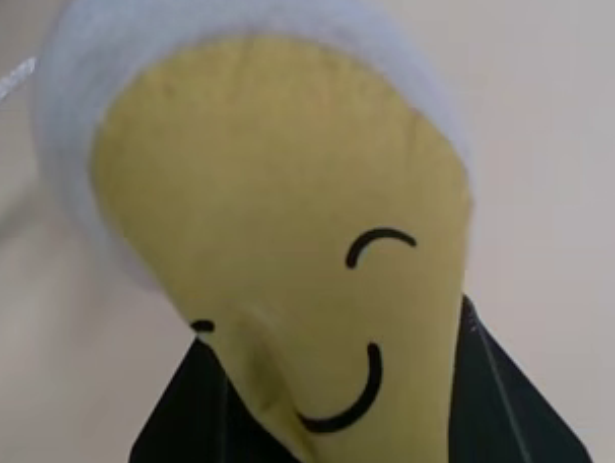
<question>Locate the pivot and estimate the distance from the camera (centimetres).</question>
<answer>I can't see the pivot here.</answer>
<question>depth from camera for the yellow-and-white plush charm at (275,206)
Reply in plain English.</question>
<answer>The yellow-and-white plush charm at (275,206) sits about 5.6 centimeters away.</answer>
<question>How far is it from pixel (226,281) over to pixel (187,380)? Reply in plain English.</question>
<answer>About 2.2 centimeters.</answer>
